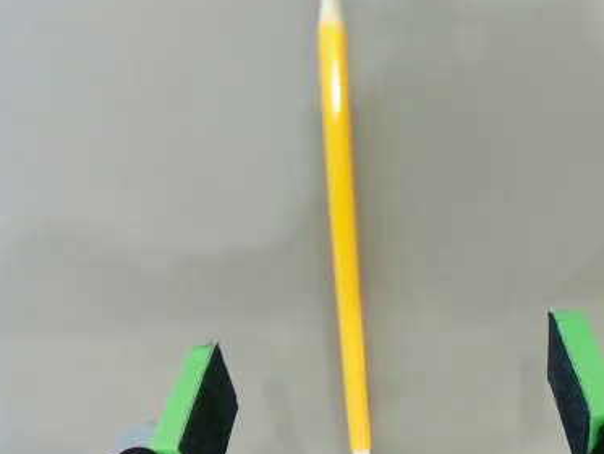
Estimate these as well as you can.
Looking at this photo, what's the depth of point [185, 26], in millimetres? 176 millimetres.
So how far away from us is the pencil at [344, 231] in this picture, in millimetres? 185 millimetres.
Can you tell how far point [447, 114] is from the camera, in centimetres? 17 centimetres.
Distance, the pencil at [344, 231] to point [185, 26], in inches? 3 inches.
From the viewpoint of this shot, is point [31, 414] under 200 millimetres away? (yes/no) No.
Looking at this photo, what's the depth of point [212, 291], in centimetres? 21 centimetres.
